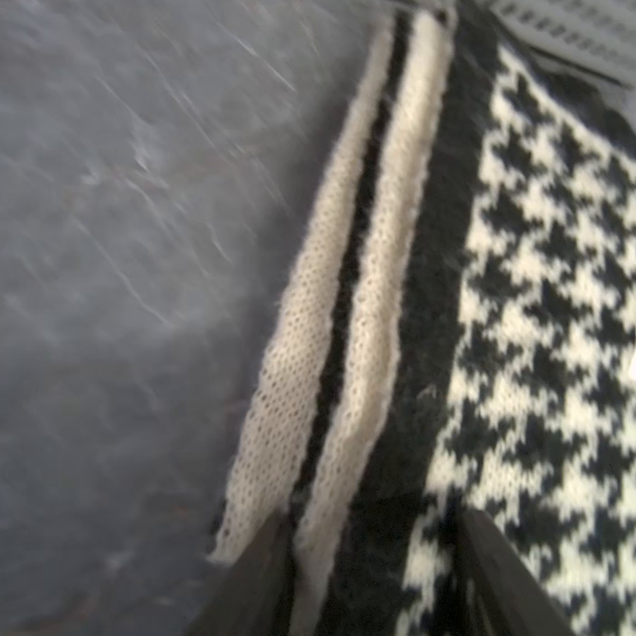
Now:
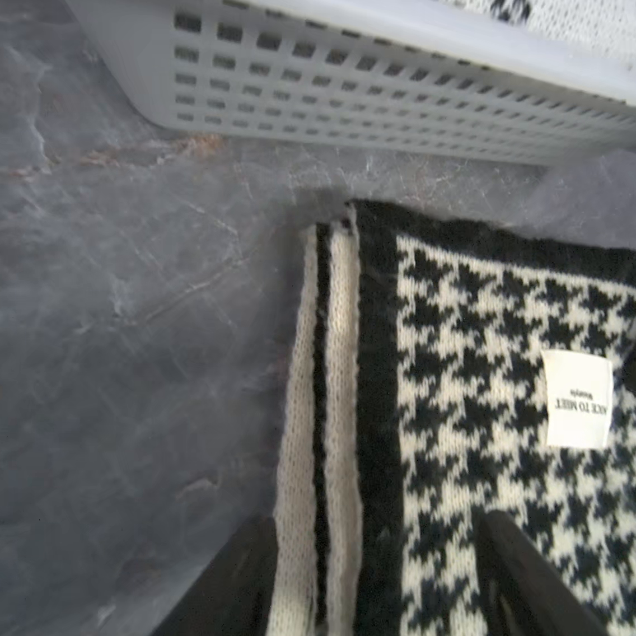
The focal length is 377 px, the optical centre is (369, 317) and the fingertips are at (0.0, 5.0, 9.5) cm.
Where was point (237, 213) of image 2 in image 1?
[297, 65]
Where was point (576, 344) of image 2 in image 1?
out of view
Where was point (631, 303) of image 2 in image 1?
out of view
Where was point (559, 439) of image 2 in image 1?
out of view
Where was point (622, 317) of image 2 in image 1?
out of view
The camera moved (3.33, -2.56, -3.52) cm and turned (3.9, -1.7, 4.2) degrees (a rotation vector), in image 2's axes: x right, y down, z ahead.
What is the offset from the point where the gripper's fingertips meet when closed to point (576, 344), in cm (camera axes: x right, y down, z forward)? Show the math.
In image 1: out of view, so can't triangulate
Estimated depth ≈ 19.3 cm
Right of the camera = (x - centre x) · depth / focal length = (576 - 369) · 19.3 / 377 = 10.6 cm
Down from the camera = (y - centre y) · depth / focal length = (344 - 317) · 19.3 / 377 = 1.4 cm
Offset = (right, down, depth) - fingertips = (10.6, 1.4, 19.3) - (0.0, 5.0, 9.5) = (10.6, -3.6, 9.8) cm
Would the fingertips close on that exact spot? no
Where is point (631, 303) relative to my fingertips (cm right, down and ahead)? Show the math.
In image 1: out of view, so can't triangulate
Estimated depth ≈ 21.4 cm
Right of the camera = (x - centre x) · depth / focal length = (631 - 369) · 21.4 / 377 = 14.9 cm
Down from the camera = (y - centre y) · depth / focal length = (303 - 317) · 21.4 / 377 = -0.8 cm
Offset = (right, down, depth) - fingertips = (14.9, -0.8, 21.4) - (0.0, 5.0, 9.5) = (14.9, -5.8, 11.9) cm
Would the fingertips close on that exact spot? no
